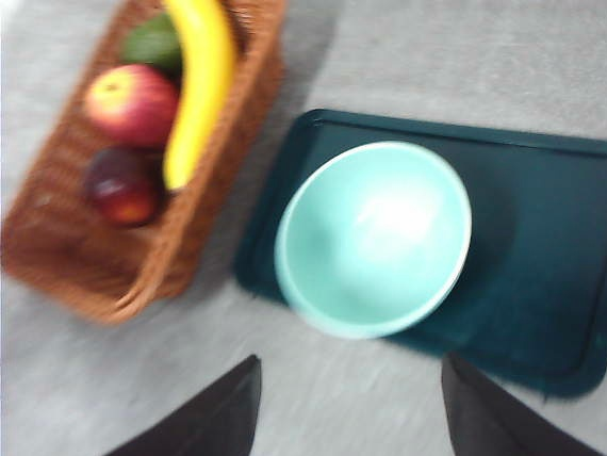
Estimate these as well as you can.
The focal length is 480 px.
(1) Suppose the yellow banana stays put and the gripper edges left from the camera's view. Does the gap between them shrink? Format: JSON
Solution: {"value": "yes"}
(2) In standard image coordinates, is the x value of the dark tray located at x=553, y=244 greater than half the image width? Format: JSON
Solution: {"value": "yes"}
(3) To slide the plum toward the centre of the photo, which side of it should I push, right or left? Format: JSON
Solution: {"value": "left"}
(4) Measured horizontally, which side edge of the photo is a longer distance from the yellow banana: left or right? Format: JSON
Solution: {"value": "right"}
